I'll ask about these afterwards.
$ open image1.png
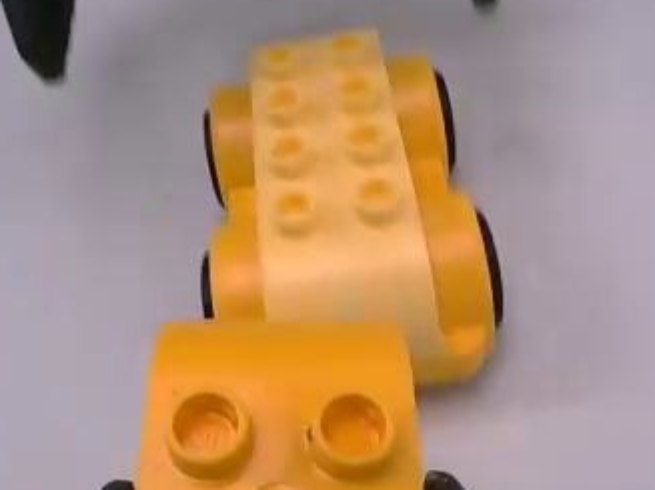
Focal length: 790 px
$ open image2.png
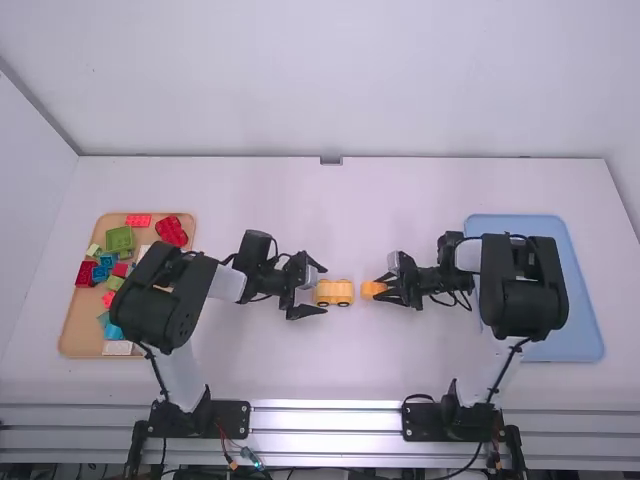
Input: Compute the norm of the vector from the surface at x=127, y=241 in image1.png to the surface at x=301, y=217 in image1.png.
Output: about 3.0 inches
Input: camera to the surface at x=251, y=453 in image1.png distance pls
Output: about 3.4 inches
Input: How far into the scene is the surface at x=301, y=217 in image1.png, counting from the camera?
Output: about 5.9 inches
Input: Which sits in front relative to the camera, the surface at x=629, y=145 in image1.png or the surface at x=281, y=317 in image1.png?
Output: the surface at x=281, y=317 in image1.png
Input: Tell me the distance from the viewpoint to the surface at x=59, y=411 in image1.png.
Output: about 7.0 inches
